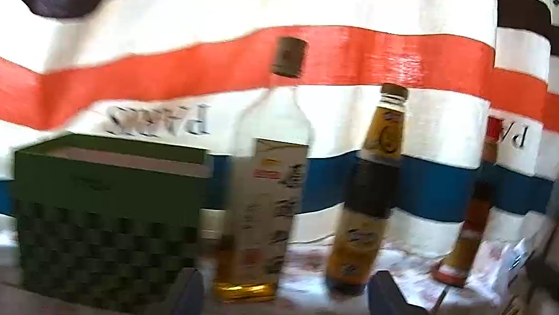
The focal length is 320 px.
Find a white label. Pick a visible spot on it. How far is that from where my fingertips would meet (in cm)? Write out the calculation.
Where the fingertips would meet: at (282, 274), depth ≈ 13.1 cm
White label: at (271, 180), depth ≈ 27.9 cm
Forward = object depth - fingertip depth = 27.9 - 13.1 = 14.8 cm
Right of the fingertips ≈ -0.9 cm
Down from the fingertips ≈ -4.4 cm
Straight-line distance = sqrt(forward^2 + right^2 + down^2) = sqrt(14.8^2 + (-0.9)^2 + (-4.4)^2) = 15.5 cm
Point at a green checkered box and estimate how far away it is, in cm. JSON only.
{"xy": [107, 213], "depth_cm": 21.6}
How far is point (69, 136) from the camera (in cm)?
28.5
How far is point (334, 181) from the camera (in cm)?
35.5
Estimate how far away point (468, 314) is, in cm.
37.6
